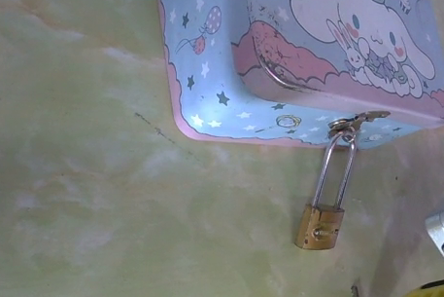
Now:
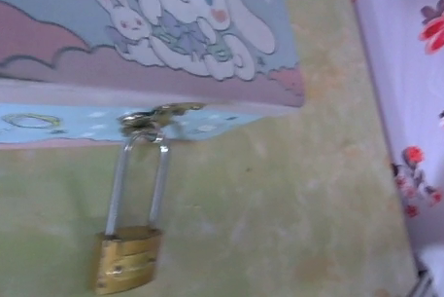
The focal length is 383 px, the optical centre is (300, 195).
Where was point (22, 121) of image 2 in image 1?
[283, 121]
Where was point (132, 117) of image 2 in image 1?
[338, 122]
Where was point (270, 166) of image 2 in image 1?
[413, 177]
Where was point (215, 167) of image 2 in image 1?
[372, 173]
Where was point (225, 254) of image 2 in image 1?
[379, 243]
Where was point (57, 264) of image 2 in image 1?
[278, 224]
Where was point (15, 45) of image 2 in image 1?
[310, 70]
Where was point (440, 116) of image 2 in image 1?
out of view
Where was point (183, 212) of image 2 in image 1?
[350, 204]
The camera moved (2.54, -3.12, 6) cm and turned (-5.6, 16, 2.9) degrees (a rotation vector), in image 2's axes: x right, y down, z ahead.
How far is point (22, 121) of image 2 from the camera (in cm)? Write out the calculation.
Same point in image 1: (283, 121)
Lens distortion: small
Corrected for the turn = (283, 121) rotated by (5.6, -16, -2.9) degrees = (164, 80)
Parallax in x = 164 - 22 = 142 px
Pixels from centre = 164 - 300 = -136 px
Depth = (focal length × move right - pixels from centre × move ahead) / parallax = (383 × 2.54 - (-136) × 6) / 142 = (972.82 - (-816)) / 142 = 1788.82 / 142 = 12.6 cm
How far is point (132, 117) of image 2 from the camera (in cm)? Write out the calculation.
Same point in image 1: (338, 122)
Lens distortion: small
Corrected for the turn = (338, 122) rotated by (5.6, -16, -2.9) degrees = (225, 82)
Parallax in x = 225 - 132 = 93 px
Pixels from centre = 225 - 300 = -75 px
Depth = (focal length × move right - pixels from centre × move ahead) / parallax = (383 × 2.54 - (-75) × 6) / 93 = (972.82 - (-450)) / 93 = 1422.82 / 93 = 15.3 cm
